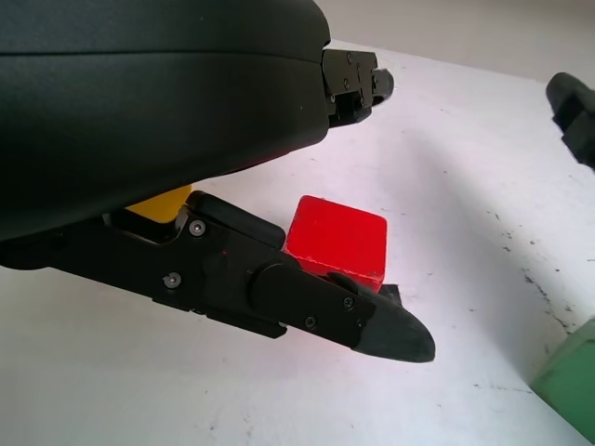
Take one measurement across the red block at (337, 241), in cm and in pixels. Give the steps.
Real size ≈ 4.4 cm
Edge pixels: (290, 228), (384, 255)
Size in pixels = sqrt((384 - 290)^2 + (255 - 228)^2) = 98 px
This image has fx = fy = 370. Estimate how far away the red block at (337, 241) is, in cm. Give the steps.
Depth = focal length * real size / size in pixels = 370 * 4.4 / 98 = 16.6 cm
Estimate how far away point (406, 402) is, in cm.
16.3
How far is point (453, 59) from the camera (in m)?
0.576
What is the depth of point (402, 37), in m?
0.545
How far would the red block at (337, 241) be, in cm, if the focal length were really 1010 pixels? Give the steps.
Depth = focal length * real size / size in pixels = 1010 * 4.4 / 98 = 45.3 cm
